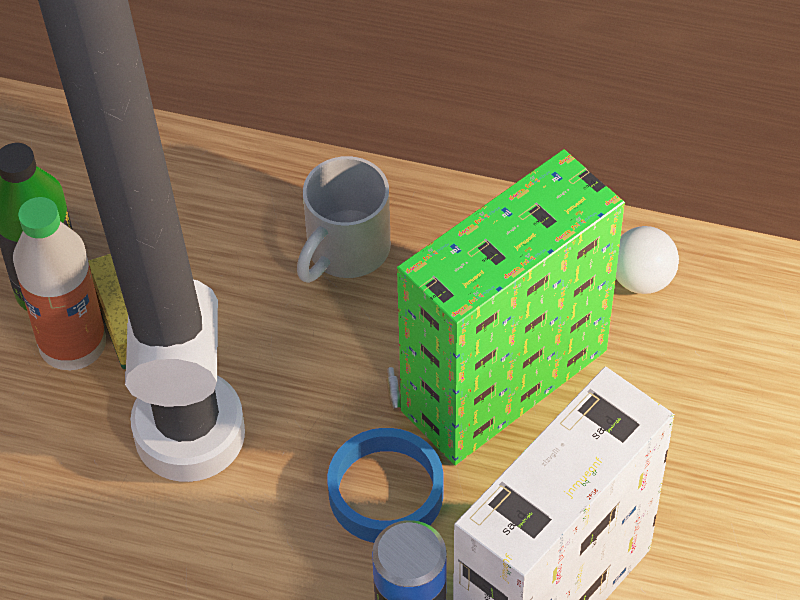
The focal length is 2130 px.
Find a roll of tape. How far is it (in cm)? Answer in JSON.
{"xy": [380, 444], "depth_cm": 170.5}
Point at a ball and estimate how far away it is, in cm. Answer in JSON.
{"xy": [646, 260], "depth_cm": 175.3}
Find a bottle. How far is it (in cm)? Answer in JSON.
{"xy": [58, 288], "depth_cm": 166.6}
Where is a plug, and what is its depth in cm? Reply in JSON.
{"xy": [393, 390], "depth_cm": 173.5}
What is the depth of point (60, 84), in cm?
284.7
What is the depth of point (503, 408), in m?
1.696
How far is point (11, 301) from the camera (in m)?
1.803
